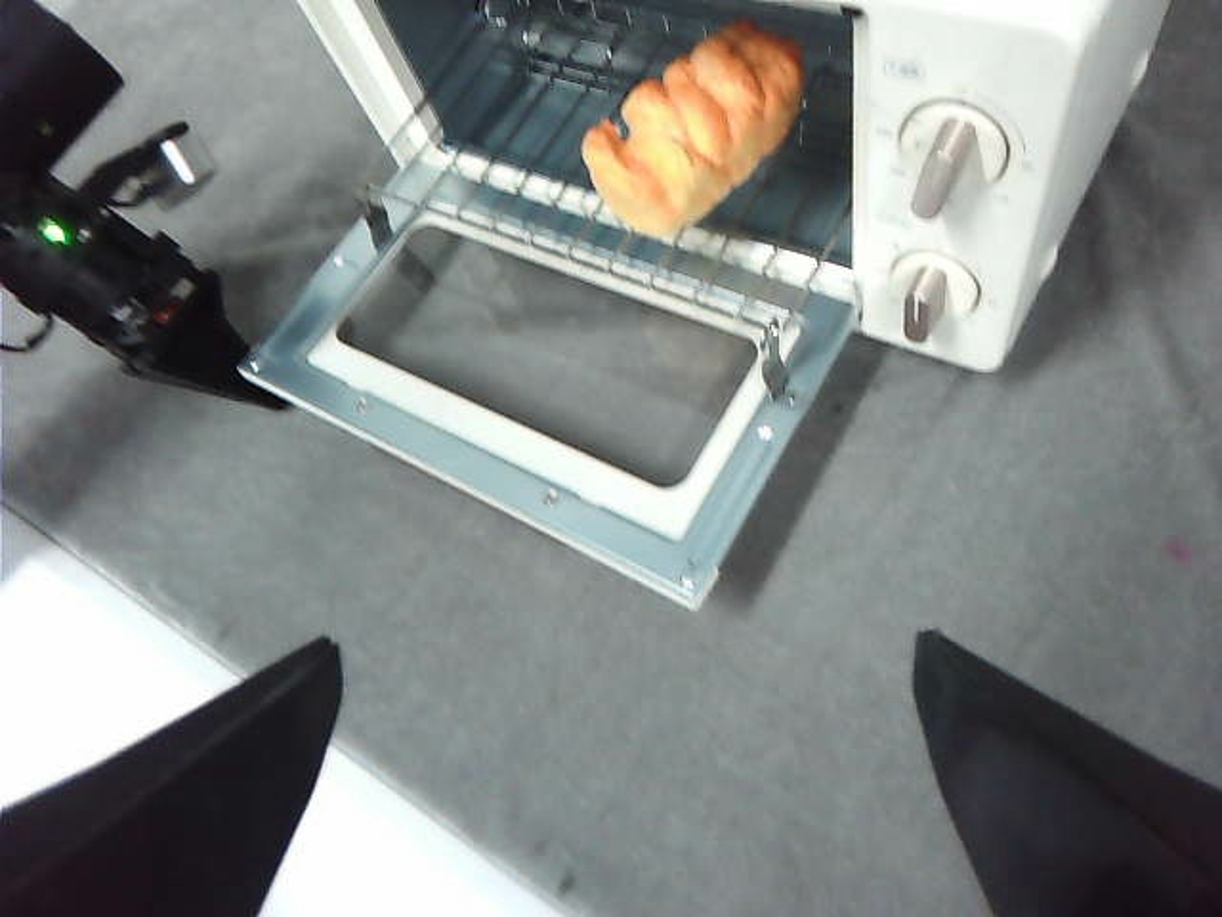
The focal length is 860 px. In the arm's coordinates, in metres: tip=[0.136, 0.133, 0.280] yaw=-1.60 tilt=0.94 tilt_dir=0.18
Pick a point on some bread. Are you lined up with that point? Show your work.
Bread: pixel (701, 123)
Spot straight below the gripper: (805, 864)
Offset right in the picture ≈ -0.004 m
Offset up in the picture ≈ 0.270 m
Picture right, in the arm's axes = (cos(yaw), sin(yaw)) = (cos(-1.60), sin(-1.60)) = (-0.029, -1.000)
Picture up, in the arm's axes = (-sin(yaw), cos(yaw)) = (1.000, -0.029)
Move = offset right × picture right + offset up × picture up = -0.004 × (-0.029, -1.000) + 0.270 × (1.000, -0.029) = (0.270, -0.004) m
Goal = tip + move = (0.136, 0.133) + (0.270, -0.004) = (0.406, 0.129) m
Length of the move = √(0.270² + (-0.004)²) = 0.270 m
Lined up (within 0.02 m)? 0.270 ≥ 0.02, so no
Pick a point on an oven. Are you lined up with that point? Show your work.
Oven: pixel (608, 381)
Spot straight below the gripper: (805, 864)
Offset right in the picture ≈ -0.081 m
Offset up in the picture ≈ 0.240 m
Picture right, in the arm's axes = (cos(yaw), sin(yaw)) = (cos(-1.60), sin(-1.60)) = (-0.029, -1.000)
Picture up, in the arm's axes = (-sin(yaw), cos(yaw)) = (1.000, -0.029)
Move = offset right × picture right + offset up × picture up = -0.081 × (-0.029, -1.000) + 0.240 × (1.000, -0.029) = (0.242, 0.074) m
Goal = tip + move = (0.136, 0.133) + (0.242, 0.074) = (0.378, 0.207) m
Length of the move = √(0.242² + 0.074²) = 0.253 m
Lined up (within 0.02 m)? 0.253 ≥ 0.02, so no
